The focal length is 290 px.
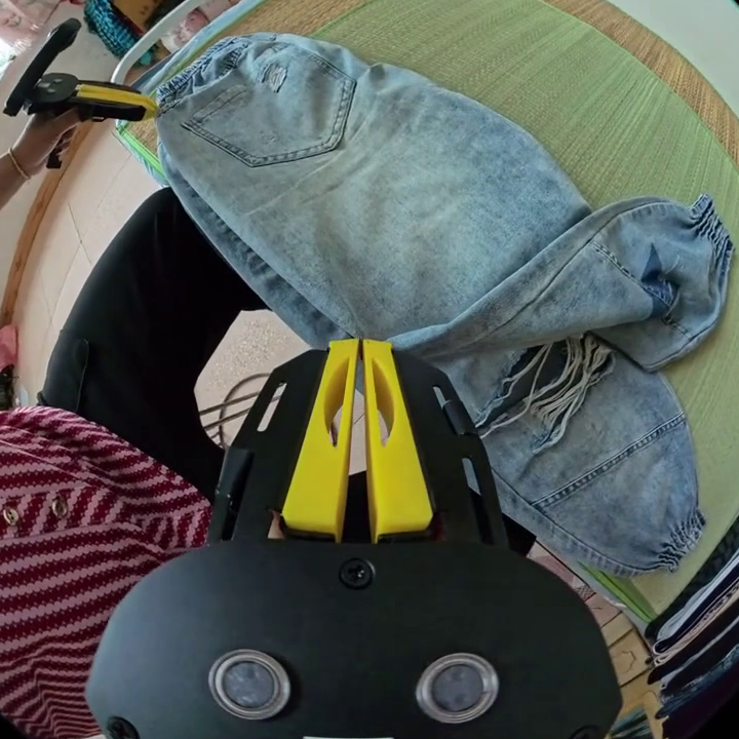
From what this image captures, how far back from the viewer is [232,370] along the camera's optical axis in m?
0.98

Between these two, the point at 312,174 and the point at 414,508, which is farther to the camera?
the point at 312,174

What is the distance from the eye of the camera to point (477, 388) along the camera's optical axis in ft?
0.96

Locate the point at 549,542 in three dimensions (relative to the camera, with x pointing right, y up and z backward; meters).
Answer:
(0.208, -0.201, -0.265)

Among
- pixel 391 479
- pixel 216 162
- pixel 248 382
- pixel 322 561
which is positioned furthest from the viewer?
pixel 248 382

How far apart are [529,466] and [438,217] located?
0.907ft

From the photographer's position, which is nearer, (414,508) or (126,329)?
(414,508)

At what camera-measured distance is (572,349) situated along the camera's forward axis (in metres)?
0.27

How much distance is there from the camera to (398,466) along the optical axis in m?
0.07

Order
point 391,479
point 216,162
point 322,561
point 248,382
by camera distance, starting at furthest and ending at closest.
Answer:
point 248,382
point 216,162
point 391,479
point 322,561

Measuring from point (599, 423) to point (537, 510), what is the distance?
12.1cm

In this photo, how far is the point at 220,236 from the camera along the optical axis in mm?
281

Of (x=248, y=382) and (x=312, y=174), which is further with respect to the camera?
(x=248, y=382)

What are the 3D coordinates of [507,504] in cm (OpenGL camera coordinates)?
(14.7, -14.4, -27.1)

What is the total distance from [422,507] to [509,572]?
25 millimetres

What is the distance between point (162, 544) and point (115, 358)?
0.23 meters

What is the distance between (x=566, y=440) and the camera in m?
0.28

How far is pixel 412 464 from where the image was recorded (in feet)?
0.24

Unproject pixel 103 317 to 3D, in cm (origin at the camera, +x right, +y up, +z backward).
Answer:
(-34.1, 6.1, -27.1)

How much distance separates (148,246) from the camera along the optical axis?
301 millimetres

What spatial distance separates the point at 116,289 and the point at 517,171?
1.657 ft

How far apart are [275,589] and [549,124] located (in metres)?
0.48

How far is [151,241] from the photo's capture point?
304 millimetres
